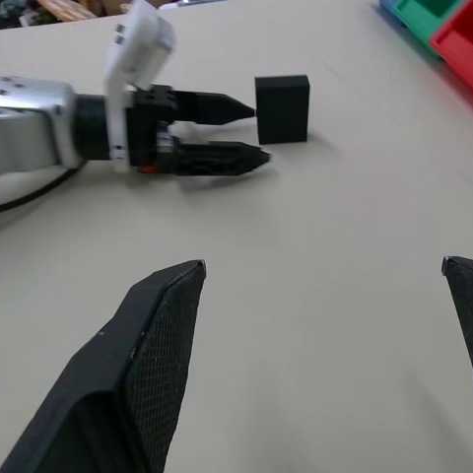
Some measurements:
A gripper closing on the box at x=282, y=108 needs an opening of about 0.044 m.
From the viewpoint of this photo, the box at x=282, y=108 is 0.325 m away.
